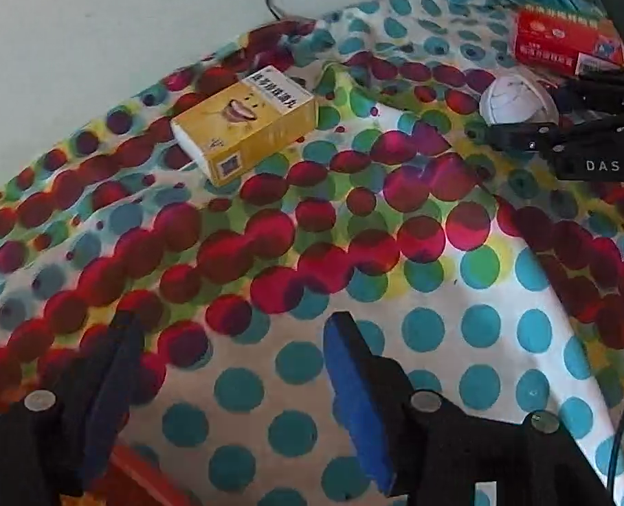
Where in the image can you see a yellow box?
(244, 125)

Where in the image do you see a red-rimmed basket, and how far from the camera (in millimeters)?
[170,500], 146 millimeters

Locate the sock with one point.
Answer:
(518, 99)

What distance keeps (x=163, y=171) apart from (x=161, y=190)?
0.019 m

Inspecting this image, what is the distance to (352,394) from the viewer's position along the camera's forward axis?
0.095 metres

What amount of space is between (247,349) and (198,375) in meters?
0.029

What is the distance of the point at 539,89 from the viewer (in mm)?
250

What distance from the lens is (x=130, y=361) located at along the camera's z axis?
0.316 ft

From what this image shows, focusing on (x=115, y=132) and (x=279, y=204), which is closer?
(x=279, y=204)

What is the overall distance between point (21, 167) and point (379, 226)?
277mm

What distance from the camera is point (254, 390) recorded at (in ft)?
0.678

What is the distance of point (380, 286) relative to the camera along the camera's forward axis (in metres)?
0.236

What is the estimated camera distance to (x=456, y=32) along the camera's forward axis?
1.153ft

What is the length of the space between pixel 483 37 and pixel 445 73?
0.085m

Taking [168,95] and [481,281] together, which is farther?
[168,95]

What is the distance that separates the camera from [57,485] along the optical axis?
0.058 m

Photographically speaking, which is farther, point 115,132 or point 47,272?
point 115,132

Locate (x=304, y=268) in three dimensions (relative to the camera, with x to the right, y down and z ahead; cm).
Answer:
(-0.4, 0.9, 24.1)

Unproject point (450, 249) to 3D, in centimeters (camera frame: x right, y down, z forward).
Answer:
(8.3, -0.1, 24.4)

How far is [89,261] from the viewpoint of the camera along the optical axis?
0.800 feet
